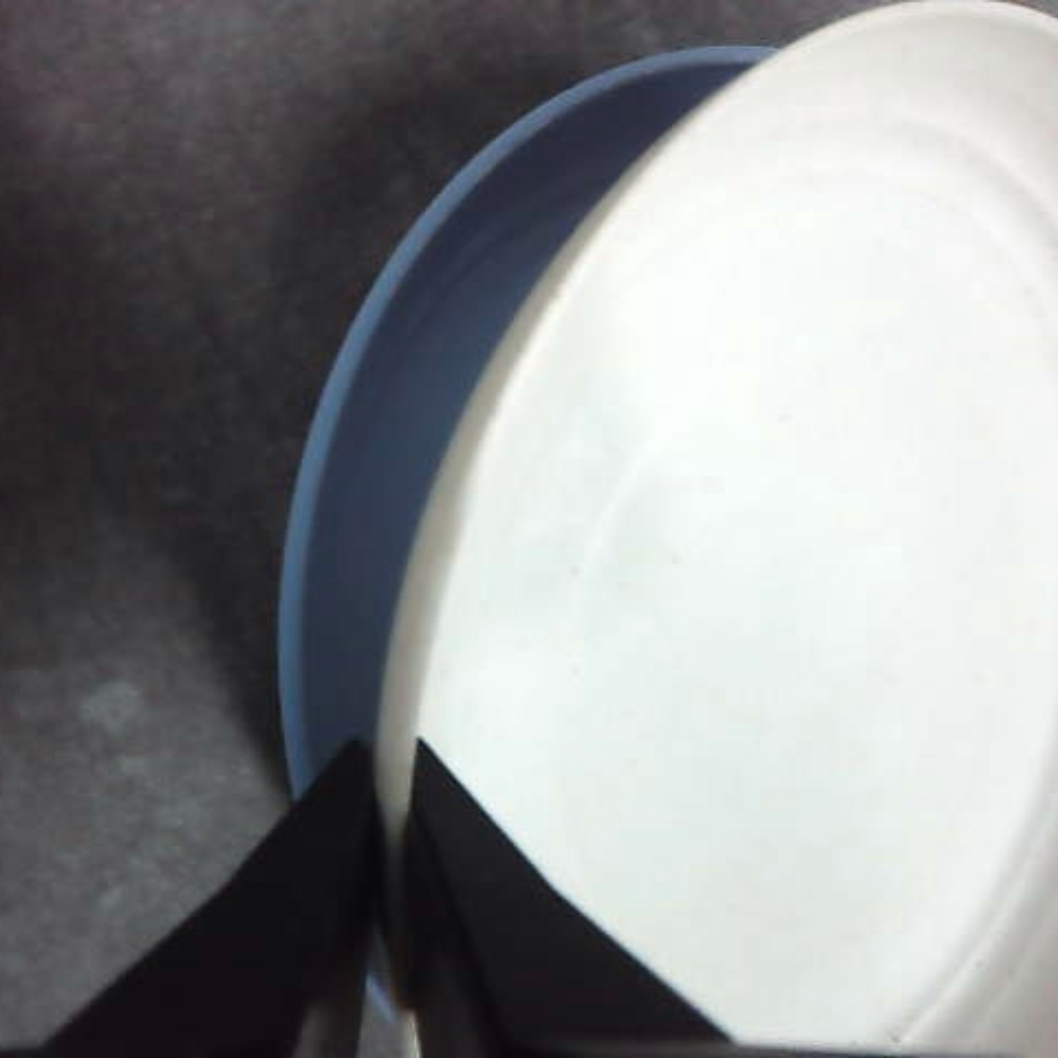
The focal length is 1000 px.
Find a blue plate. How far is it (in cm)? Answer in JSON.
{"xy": [433, 318], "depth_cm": 16.8}
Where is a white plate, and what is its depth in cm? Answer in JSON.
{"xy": [737, 616], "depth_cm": 14.8}
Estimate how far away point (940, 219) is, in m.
0.15
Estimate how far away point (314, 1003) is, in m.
0.08
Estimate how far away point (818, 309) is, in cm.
14.6
